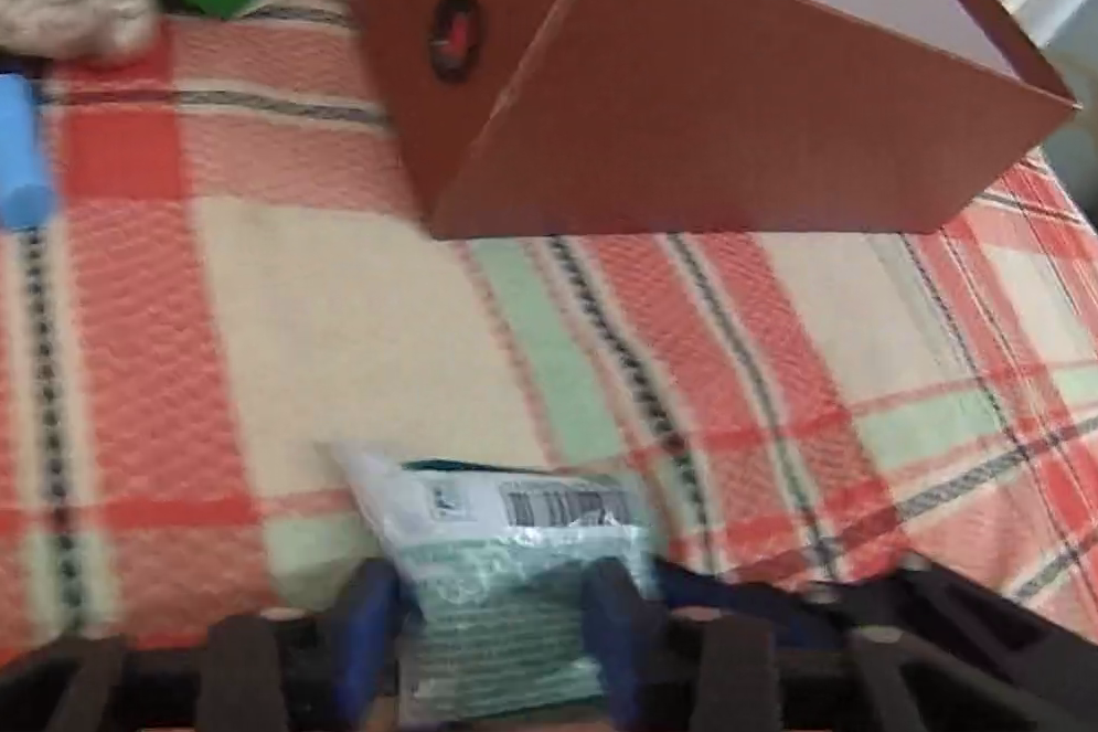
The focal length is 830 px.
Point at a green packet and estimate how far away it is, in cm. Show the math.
Pixel: (492, 548)
Opposite edges: (490, 467), (529, 708)
Apparent size = √((529 − 490)² + (708 − 467)²) = 244 px
Real size ≈ 4.5 cm
Distance = focal length × real size / apparent size = 830 × 4.5 / 244 = 15.3 cm
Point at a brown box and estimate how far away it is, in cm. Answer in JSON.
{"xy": [572, 74], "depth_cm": 17.8}
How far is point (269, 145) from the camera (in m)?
0.211
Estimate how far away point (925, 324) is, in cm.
31.2
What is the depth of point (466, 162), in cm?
20.0
